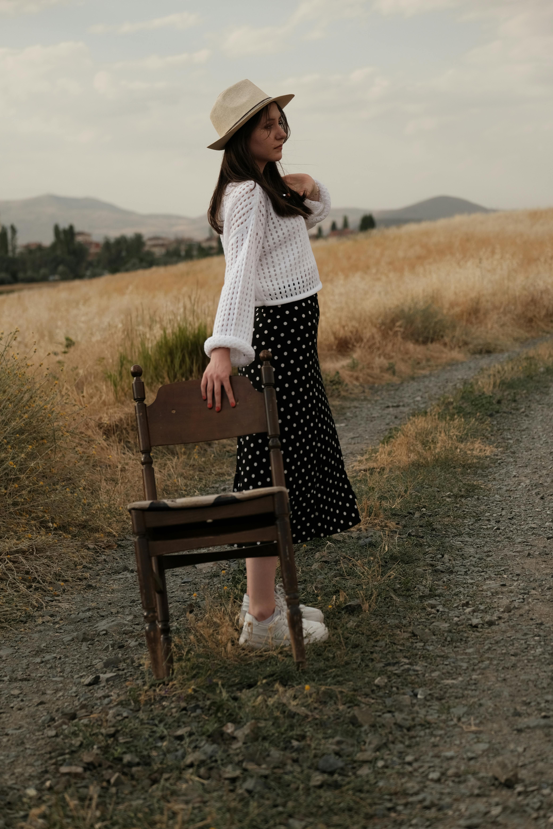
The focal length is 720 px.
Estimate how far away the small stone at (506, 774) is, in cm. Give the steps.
Edges: (508, 758), (508, 787)
True span ~ 7.8 cm
Span in pixels = 787 - 758 = 29 px
Distance from the camera = focal length * true span / span in pixels = 720 * 7.8 / 29 = 193.7 cm
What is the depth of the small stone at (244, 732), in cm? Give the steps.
Edges: (255, 721), (232, 747)
True span ~ 10.4 cm
Span in pixels = sqrt((255 - 232)**2 + (747 - 721)**2) = 35 px
Distance from the camera = focal length * true span / span in pixels = 720 * 10.4 / 35 = 213.9 cm
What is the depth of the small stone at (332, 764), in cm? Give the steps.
Edges: (317, 763), (344, 763)
True span ~ 7.5 cm
Span in pixels = 344 - 317 = 27 px
Distance from the camera = focal length * true span / span in pixels = 720 * 7.5 / 27 = 200.0 cm
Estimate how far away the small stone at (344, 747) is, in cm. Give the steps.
Edges: (329, 742), (356, 751)
True span ~ 8.3 cm
Span in pixels = sqrt((356 - 329)**2 + (751 - 742)**2) = 28 px
Distance from the camera = focal length * true span / span in pixels = 720 * 8.3 / 28 = 213.4 cm
